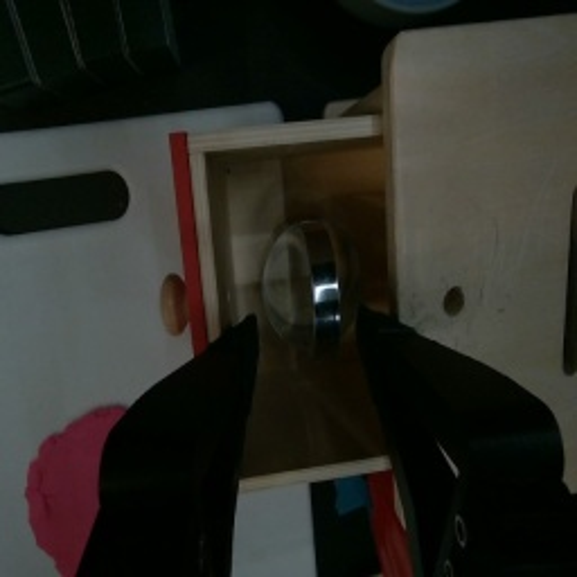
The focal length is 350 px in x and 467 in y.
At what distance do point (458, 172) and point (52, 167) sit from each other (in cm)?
22.7

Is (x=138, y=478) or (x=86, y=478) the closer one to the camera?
(x=138, y=478)

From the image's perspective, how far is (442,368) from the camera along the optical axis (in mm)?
91

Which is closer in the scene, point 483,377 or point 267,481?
point 483,377

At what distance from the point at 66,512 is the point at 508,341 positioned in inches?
11.06

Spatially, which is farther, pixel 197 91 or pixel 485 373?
pixel 197 91

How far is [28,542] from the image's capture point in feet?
0.79

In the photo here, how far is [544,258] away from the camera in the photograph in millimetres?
141

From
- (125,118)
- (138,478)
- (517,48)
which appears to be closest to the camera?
(138,478)

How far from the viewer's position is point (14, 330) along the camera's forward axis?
225mm

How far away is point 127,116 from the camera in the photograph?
0.722 ft

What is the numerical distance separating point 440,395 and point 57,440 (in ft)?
0.83

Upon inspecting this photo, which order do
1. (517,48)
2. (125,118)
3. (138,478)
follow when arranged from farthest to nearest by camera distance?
(125,118) > (517,48) > (138,478)

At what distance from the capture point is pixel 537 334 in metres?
0.14

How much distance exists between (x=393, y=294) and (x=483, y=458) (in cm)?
7.1

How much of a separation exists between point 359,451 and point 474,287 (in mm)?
72

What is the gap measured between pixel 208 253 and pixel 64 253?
0.14 m

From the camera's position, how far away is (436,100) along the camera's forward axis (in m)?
0.13

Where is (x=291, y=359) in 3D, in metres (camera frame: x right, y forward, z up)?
(0.002, 0.237, -0.036)

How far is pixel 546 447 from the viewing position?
71 mm

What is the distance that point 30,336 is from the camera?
227 mm

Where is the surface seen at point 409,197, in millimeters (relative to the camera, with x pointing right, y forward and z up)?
(45, 130, 25)

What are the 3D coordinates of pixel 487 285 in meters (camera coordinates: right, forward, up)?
(0.079, 0.139, 0.001)
